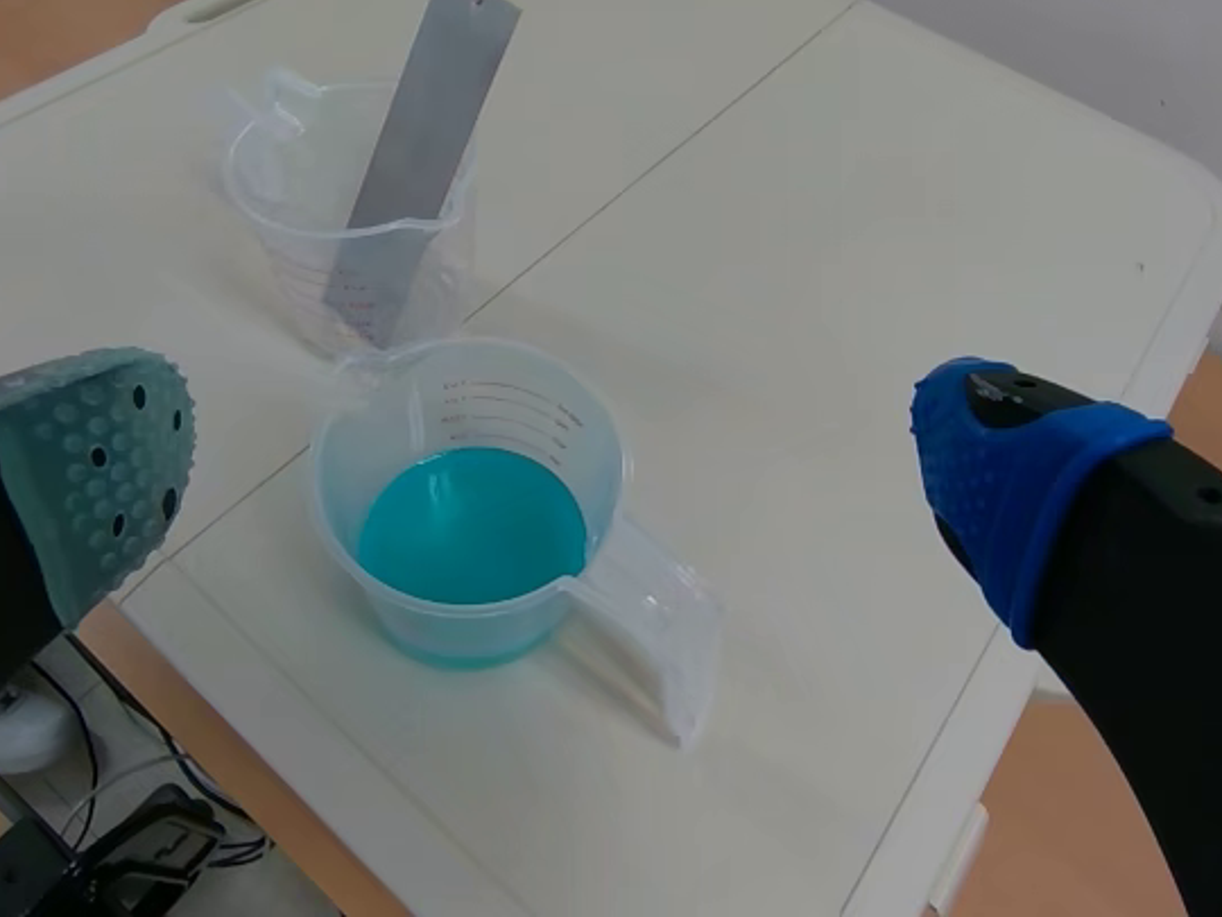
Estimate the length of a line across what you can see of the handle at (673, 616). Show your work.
True size ~ 3.0 cm
Opposite edges: (629, 650), (708, 590)
Apparent size = sqrt((708 - 629)**2 + (650 - 590)**2) = 99 px
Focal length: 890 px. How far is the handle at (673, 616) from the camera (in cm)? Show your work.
Depth = focal length * true size / apparent size = 890 * 3.0 / 99 = 27.0 cm
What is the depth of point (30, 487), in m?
0.085
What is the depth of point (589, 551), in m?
0.280
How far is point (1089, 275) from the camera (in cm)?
45.2
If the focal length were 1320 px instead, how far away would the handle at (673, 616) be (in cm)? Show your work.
Depth = focal length * true size / apparent size = 1320 * 3.0 / 99 = 40.0 cm
